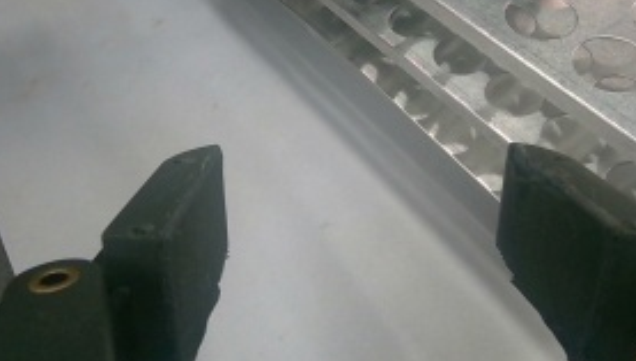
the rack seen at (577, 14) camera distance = 5.1 in
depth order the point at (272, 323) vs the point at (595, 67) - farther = The point at (272, 323)
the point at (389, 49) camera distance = 7.0 in
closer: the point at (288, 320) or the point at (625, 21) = The point at (625, 21)
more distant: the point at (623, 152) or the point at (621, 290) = The point at (623, 152)
